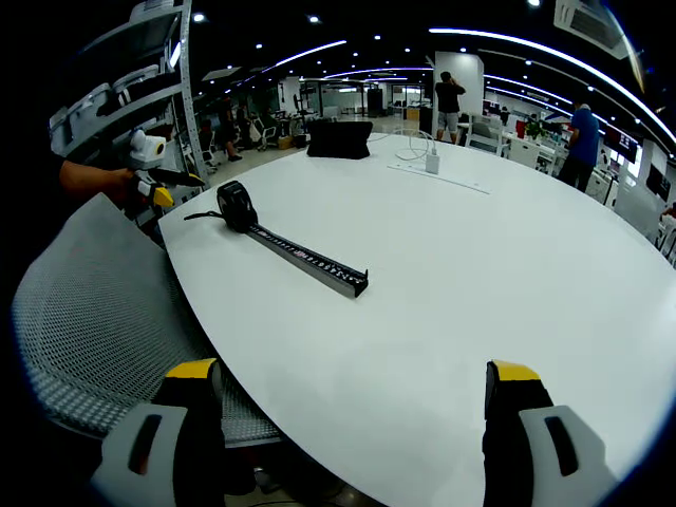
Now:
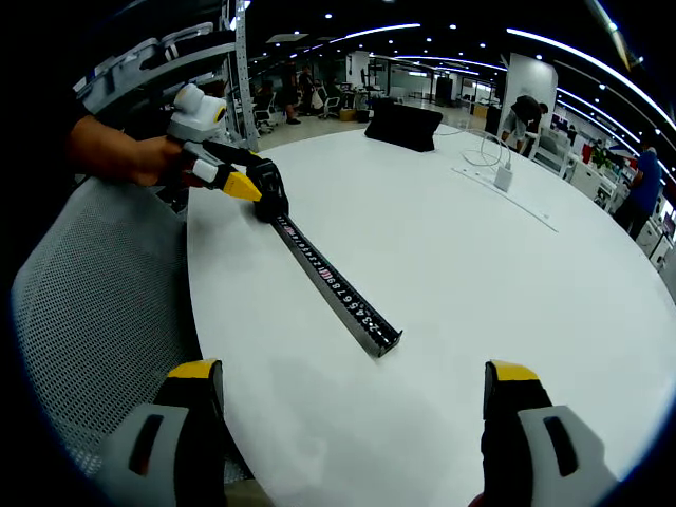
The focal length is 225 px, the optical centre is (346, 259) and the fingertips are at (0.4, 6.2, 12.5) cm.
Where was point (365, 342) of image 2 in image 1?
[343, 291]
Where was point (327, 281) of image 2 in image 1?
[302, 257]
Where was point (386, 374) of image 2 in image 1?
[365, 308]
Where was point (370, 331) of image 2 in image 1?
[343, 279]
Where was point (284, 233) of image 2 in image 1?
[259, 237]
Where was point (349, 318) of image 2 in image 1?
[326, 276]
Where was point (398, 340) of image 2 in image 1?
[368, 281]
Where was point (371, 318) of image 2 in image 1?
[342, 271]
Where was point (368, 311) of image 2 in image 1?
[338, 267]
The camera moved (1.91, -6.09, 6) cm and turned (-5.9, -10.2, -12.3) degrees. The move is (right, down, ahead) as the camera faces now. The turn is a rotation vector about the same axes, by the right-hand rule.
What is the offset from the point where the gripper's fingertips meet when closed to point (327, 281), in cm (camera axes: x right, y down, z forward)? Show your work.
In image 1: (302, 257)
Lens distortion: small
Corrected for the turn = (302, 257) rotated by (5.9, 10.2, 12.3) degrees = (346, 229)
Shift in y = 229 - 281 = -52 px
Pixels from centre = 229 - 259 = -30 px
Depth = (focal length * move down - pixels from centre * move ahead) / shift = (225 * (-6.09) - (-30) * 6) / (-52) = (-1370.25 - (-180)) / (-52) = -1190.25 / (-52) = 22.9 cm
Right of the camera = (x - centre x) * depth / focal length = (327 - 346) * 22.9 / 225 = -1.9 cm
Down from the camera = (y - centre y) * depth / focal length = (281 - 259) * 22.9 / 225 = 2.2 cm
Offset = (right, down, depth) - fingertips = (-1.9, 2.2, 22.9) - (0.4, 6.2, 12.5) = (-2.3, -4.0, 10.4) cm
Between the fingers? no
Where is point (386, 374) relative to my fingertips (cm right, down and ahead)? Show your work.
In image 1: (365, 308)
Lens distortion: too large to triangulate
Depth ~ 17.1 cm
Right of the camera ~ 3.3 cm
Down from the camera ~ 9.8 cm
Offset = (right, down, depth) - fingertips = (3.3, 9.8, 17.1) - (0.4, 6.2, 12.5) = (2.9, 3.6, 4.6) cm
Between the fingers? no
